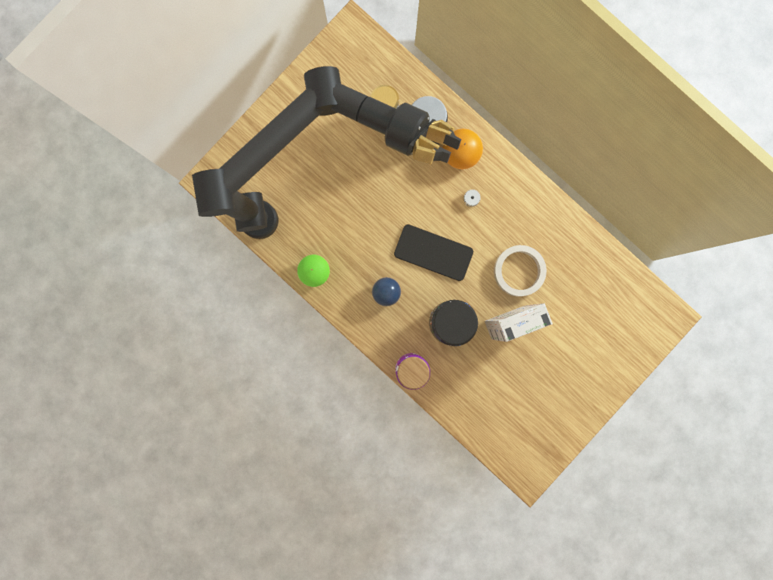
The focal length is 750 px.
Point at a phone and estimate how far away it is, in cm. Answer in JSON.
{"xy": [433, 252], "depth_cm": 148.4}
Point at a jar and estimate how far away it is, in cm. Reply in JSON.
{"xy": [454, 322], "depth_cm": 138.5}
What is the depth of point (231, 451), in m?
2.22
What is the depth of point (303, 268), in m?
1.44
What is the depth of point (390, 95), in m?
1.37
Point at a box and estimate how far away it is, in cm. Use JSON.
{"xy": [518, 322], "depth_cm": 129.9}
